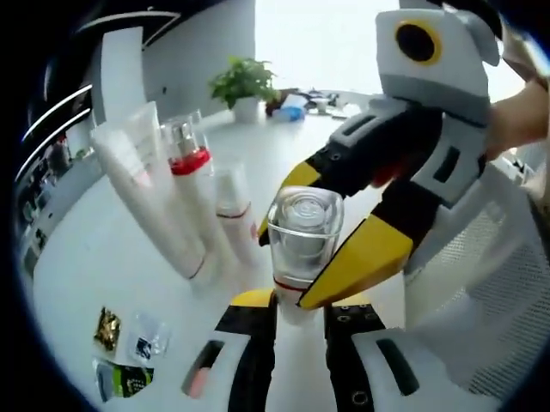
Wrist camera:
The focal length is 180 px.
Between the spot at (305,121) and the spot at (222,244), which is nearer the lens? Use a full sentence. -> Depth-wise, of the spot at (222,244) and the spot at (305,121), the nearer is the spot at (222,244).
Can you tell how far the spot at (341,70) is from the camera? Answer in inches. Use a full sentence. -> Measured from the camera, the spot at (341,70) is 60.9 in away.
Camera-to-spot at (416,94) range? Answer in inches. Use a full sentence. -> The picture puts the spot at (416,94) at a depth of 2.9 in.
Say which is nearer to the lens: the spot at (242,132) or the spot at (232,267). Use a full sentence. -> From the camera's viewpoint, the closer of the spot at (242,132) and the spot at (232,267) is the spot at (232,267).
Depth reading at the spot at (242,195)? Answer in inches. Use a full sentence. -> Relative to the camera, the spot at (242,195) sits at a depth of 5.7 in.
